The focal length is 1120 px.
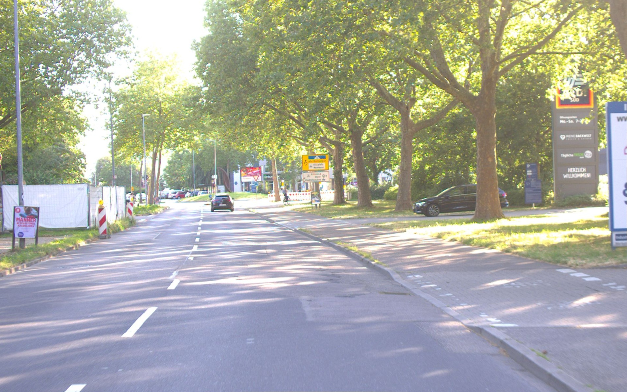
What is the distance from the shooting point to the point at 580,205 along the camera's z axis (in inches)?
2248

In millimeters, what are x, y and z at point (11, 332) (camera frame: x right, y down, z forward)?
(-3510, 1638, 13110)

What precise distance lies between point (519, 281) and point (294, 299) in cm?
433

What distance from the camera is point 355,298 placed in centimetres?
1707

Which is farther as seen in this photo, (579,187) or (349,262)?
(579,187)

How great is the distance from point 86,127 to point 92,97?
1012cm

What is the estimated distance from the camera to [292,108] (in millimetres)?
73906

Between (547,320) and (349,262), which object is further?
(349,262)

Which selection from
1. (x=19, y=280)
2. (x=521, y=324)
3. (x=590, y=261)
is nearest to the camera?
(x=521, y=324)

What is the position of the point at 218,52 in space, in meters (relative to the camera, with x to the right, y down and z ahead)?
(-5.78, -8.64, 69.94)

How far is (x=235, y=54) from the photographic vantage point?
6929 cm

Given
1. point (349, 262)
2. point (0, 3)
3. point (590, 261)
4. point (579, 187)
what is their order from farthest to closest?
point (579, 187)
point (0, 3)
point (349, 262)
point (590, 261)

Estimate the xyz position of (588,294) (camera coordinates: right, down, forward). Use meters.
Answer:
(4.06, 1.50, 16.41)

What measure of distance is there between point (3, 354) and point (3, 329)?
8.37ft

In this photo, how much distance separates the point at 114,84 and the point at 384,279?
121 ft

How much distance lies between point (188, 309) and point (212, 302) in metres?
1.25

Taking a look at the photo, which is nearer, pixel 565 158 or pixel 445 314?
pixel 445 314

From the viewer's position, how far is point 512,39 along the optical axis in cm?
4035

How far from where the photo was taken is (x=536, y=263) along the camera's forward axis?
2222 cm

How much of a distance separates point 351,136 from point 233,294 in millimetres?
56569

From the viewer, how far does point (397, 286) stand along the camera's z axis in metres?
20.0

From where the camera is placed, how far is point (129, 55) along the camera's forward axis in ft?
189

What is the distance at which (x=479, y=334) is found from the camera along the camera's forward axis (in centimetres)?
1253
